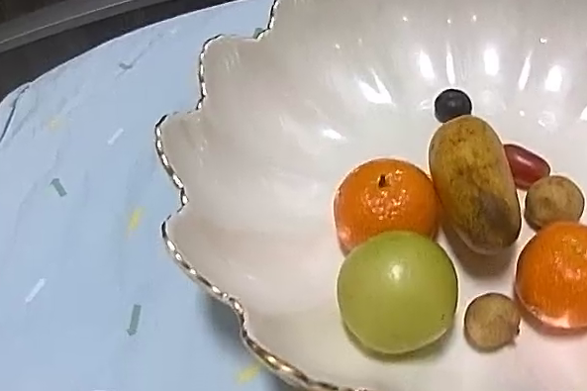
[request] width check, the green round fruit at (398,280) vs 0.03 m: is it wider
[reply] yep
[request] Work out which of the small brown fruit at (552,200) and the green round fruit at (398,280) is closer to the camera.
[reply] the green round fruit
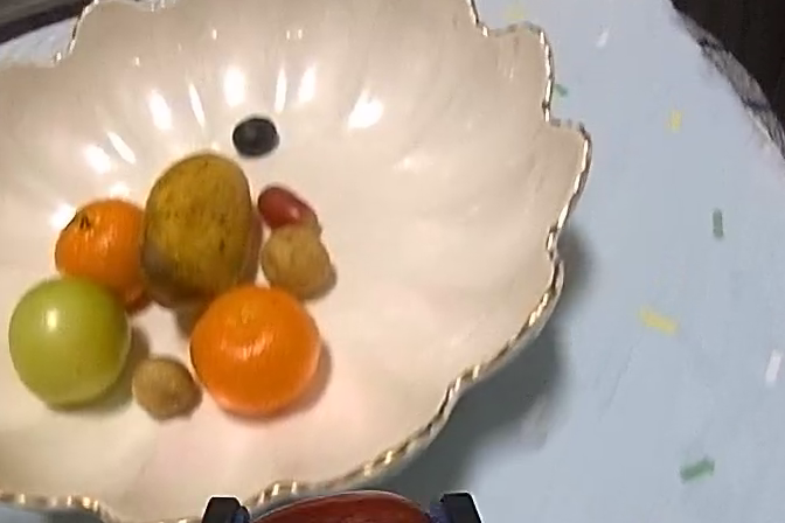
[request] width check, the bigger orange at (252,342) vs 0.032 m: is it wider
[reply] yep
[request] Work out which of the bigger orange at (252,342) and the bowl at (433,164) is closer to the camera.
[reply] the bigger orange
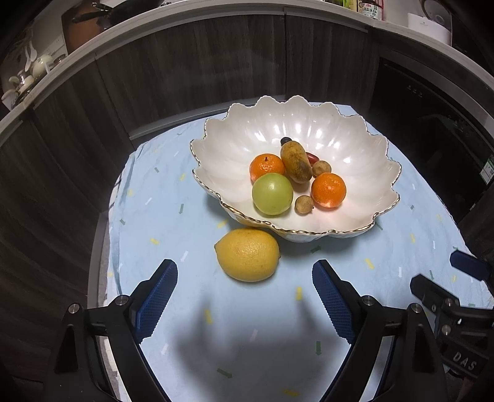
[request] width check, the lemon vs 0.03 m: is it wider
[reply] yep
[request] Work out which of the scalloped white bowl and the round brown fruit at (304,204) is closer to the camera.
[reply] the round brown fruit
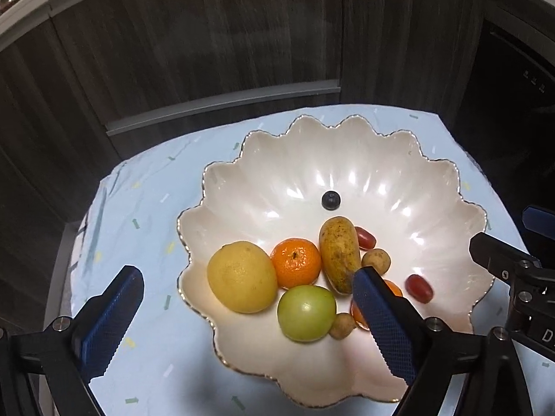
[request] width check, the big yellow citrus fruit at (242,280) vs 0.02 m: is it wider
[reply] yep
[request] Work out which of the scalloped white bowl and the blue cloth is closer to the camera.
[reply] the blue cloth
